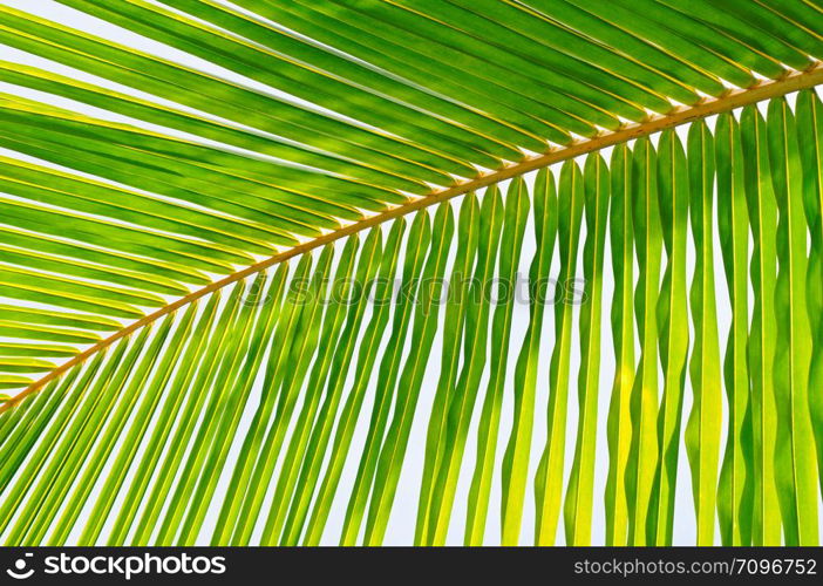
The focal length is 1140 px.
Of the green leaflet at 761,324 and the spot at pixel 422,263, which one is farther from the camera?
The farther one is the spot at pixel 422,263.
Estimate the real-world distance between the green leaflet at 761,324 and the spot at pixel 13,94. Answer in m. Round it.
1.15 m
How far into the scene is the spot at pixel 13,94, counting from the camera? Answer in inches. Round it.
The spot at pixel 13,94 sits about 68 in away.
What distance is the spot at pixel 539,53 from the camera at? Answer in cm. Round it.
The camera is 166 cm from the spot at pixel 539,53.
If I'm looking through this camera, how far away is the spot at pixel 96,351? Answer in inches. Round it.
The depth is 88 in.
